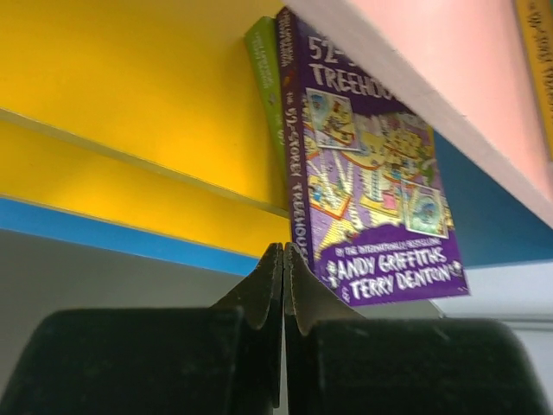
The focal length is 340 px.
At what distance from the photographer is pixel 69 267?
1.233 ft

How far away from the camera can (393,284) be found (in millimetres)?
206

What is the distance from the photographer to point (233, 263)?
20.17 inches

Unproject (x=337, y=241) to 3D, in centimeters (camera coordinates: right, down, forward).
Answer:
(3.2, 1.9, 19.2)

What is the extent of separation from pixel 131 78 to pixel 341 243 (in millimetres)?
146

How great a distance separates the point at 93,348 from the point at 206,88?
0.20 meters

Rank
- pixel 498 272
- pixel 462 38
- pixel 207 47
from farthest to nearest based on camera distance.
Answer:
pixel 498 272 > pixel 207 47 > pixel 462 38

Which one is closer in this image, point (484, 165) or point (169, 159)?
point (484, 165)

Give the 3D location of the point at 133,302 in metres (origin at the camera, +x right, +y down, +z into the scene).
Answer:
(-0.181, 0.115, 0.411)

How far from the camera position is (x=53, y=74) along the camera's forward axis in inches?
6.08

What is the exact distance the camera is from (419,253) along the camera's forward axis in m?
0.23

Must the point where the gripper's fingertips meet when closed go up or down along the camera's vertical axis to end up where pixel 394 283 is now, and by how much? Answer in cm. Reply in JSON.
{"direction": "down", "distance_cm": 2.7}

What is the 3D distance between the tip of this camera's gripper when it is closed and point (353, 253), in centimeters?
6.3

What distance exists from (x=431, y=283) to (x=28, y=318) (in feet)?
1.26

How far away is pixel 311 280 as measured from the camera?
100 mm

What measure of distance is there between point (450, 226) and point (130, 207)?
0.26 meters

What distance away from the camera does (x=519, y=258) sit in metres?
0.32

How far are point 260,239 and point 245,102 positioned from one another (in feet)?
0.61

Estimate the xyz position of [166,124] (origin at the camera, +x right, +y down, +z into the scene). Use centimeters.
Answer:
(-6.4, -4.7, 18.7)

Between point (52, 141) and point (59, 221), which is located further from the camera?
point (59, 221)

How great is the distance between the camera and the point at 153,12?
7.68 inches

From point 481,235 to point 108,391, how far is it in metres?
0.40

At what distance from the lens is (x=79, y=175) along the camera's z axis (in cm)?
27.4

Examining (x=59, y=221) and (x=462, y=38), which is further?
(x=59, y=221)

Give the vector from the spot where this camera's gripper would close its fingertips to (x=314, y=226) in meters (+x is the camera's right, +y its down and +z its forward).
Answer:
(0.018, -0.009, 0.038)

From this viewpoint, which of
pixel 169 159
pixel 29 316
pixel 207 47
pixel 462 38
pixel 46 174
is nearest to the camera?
pixel 462 38

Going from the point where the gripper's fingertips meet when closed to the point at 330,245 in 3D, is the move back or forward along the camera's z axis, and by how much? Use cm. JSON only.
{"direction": "forward", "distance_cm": 4.0}
